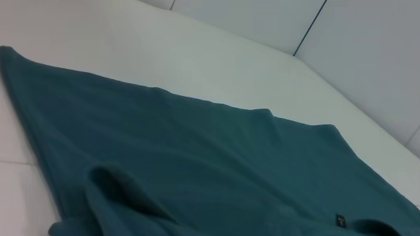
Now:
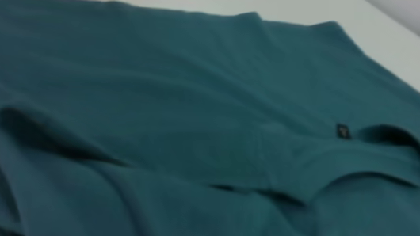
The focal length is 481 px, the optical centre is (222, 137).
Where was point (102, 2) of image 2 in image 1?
[148, 88]
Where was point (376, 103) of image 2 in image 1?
[366, 200]
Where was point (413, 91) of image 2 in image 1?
[397, 194]
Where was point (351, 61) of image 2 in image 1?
[346, 161]
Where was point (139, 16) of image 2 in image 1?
[176, 102]
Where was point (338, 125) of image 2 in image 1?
[337, 215]
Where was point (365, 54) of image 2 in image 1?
[357, 156]
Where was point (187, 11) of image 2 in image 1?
[213, 102]
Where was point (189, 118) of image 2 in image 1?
[218, 193]
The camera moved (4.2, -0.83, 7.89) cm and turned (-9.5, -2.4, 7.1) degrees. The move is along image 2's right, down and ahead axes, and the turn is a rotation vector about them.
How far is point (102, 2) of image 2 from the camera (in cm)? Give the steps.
Match in image 1: (148, 88)
Lens distortion: small
Corrected for the turn = (148, 88) rotated by (9.5, 2.4, -7.1) degrees = (156, 15)
Parallax in x = 156 − 102 = 54 px
Pixels from centre = 156 − 222 = -66 px
Depth = (focal length × move right − pixels from centre × move ahead) / parallax = (481 × 4.2 − (-66) × 7.89) / 54 = (2020.2 − (-520.74)) / 54 = 2540.94 / 54 = 47.1 cm
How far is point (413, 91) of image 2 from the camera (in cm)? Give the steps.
Match in image 1: (397, 194)
Lens distortion: small
Corrected for the turn = (397, 194) rotated by (9.5, 2.4, -7.1) degrees = (421, 91)
Parallax in x = 421 − 413 = 8 px, too small to triangulate
Estimated depth ≈ 58.8 cm
